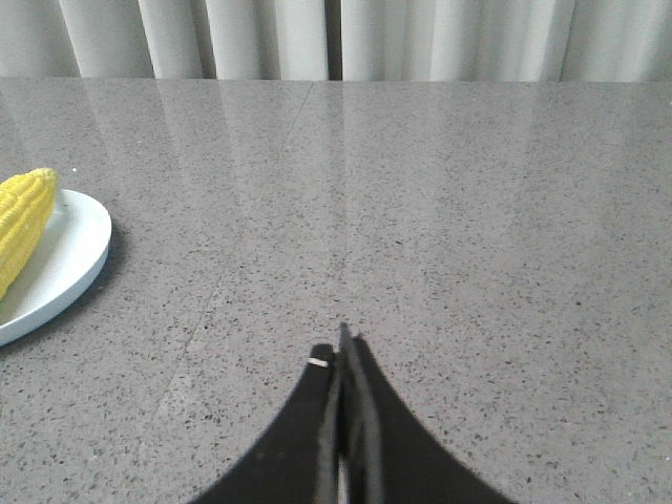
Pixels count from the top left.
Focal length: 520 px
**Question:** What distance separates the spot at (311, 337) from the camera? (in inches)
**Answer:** Close to 12.3 inches.

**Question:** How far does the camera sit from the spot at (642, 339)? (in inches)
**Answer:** Estimated at 12.0 inches.

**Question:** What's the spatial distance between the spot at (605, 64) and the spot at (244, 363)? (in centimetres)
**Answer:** Roughly 60.6 centimetres.

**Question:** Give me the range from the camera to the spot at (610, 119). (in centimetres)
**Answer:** Its depth is about 55.8 centimetres.

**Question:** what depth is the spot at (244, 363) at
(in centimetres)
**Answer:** Somewhere near 29.9 centimetres.

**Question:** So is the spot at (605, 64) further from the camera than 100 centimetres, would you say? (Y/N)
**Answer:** N.

